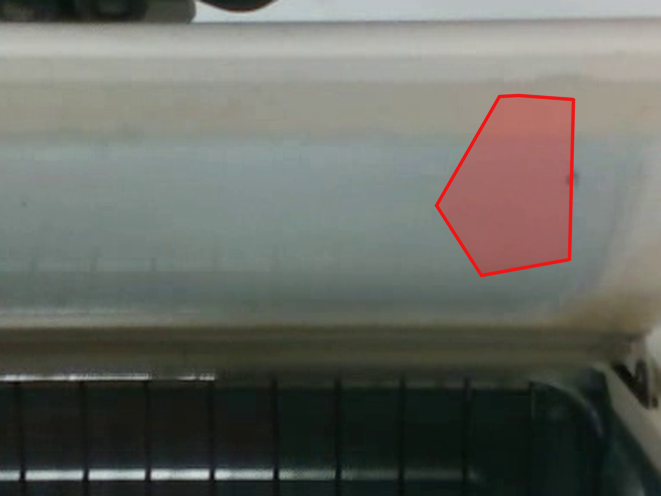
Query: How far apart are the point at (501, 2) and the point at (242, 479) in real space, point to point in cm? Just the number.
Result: 20.1
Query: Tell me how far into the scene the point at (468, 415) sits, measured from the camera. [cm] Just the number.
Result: 38.2
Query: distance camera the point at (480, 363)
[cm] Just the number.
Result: 37.2
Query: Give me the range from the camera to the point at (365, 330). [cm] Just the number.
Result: 37.5
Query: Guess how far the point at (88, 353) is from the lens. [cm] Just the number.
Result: 37.6
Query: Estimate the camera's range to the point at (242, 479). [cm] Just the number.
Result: 38.6
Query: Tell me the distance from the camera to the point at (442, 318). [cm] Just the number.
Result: 37.6
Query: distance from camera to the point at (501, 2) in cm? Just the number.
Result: 39.2
